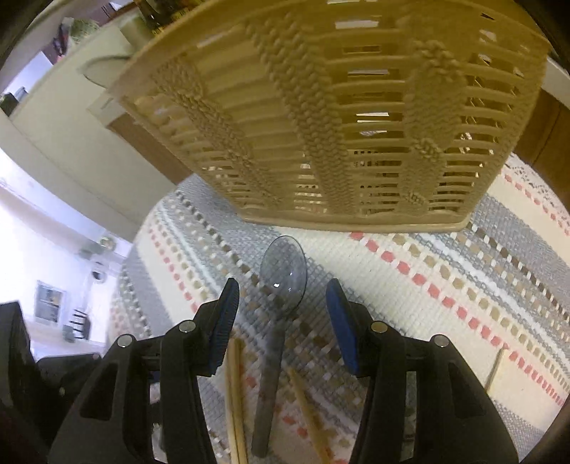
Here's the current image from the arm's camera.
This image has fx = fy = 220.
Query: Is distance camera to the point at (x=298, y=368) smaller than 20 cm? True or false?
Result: true
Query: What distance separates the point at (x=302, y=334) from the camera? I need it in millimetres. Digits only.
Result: 129
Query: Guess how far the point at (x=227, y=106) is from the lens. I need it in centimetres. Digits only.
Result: 6.9
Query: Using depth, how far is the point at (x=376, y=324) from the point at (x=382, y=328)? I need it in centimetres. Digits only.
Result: 0.3
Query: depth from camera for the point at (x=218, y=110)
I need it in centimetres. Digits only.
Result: 7.1
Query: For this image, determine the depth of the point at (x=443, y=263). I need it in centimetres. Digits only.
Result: 11.3
